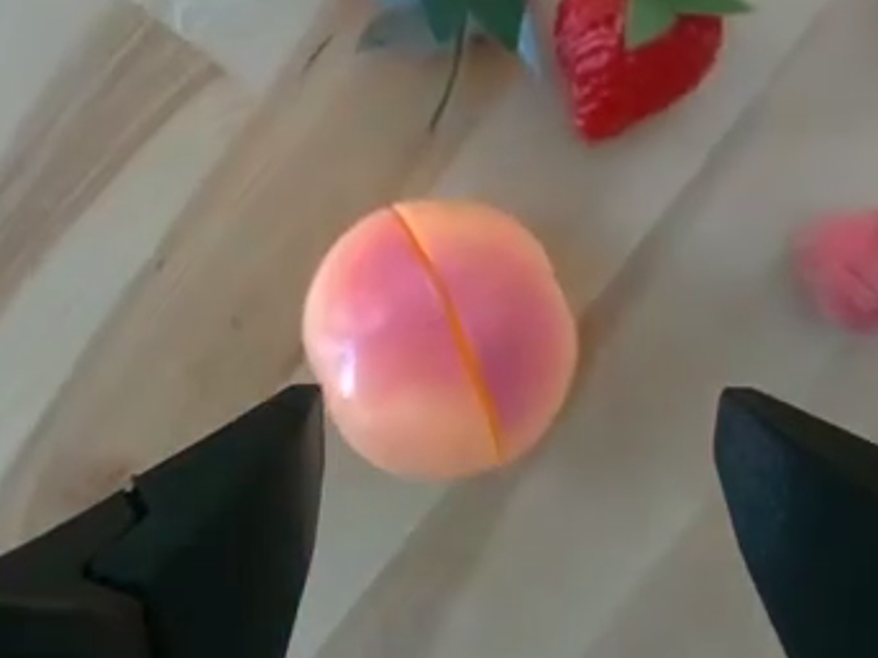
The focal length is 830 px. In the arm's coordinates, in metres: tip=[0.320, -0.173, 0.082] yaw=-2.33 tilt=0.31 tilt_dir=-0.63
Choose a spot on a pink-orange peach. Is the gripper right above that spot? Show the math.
Pink-orange peach: pixel (441, 341)
Where the gripper would land: (512, 368)
Offset right in the image ≈ -0.013 m
Offset up in the image ≈ 0.005 m
Image right, in the arm's axes = (cos(yaw), sin(yaw)) = (cos(-2.33), sin(-2.33)) = (-0.688, -0.725)
Image up, in the arm's axes = (-sin(yaw), cos(yaw)) = (0.725, -0.688)
Move = offset right × image right + offset up × image up = -0.013 × (-0.688, -0.725) + 0.005 × (0.725, -0.688) = (0.013, 0.006) m
New position = tip + move = (0.320, -0.173) + (0.013, 0.006) = (0.333, -0.167) m
Length of the move = √(0.013² + 0.006²) = 0.014 m
Lined up (within 0.02 m)? 0.014 < 0.02, so yes
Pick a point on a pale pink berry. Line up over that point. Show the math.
Pale pink berry: pixel (871, 270)
Where the gripper would land: (512, 368)
Offset right in the image ≈ 0.073 m
Offset up in the image ≈ 0.018 m
Image right, in the arm's axes = (cos(yaw), sin(yaw)) = (cos(-2.33), sin(-2.33)) = (-0.688, -0.725)
Image up, in the arm's axes = (-sin(yaw), cos(yaw)) = (0.725, -0.688)
Move = offset right × image right + offset up × image up = 0.073 × (-0.688, -0.725) + 0.018 × (0.725, -0.688) = (-0.037, -0.065) m
New position = tip + move = (0.320, -0.173) + (-0.037, -0.065) = (0.283, -0.238) m
Length of the move = √((-0.037)² + (-0.065)²) = 0.075 m
Lined up before moving (within 0.02 m)? 0.075 ≥ 0.02, so no
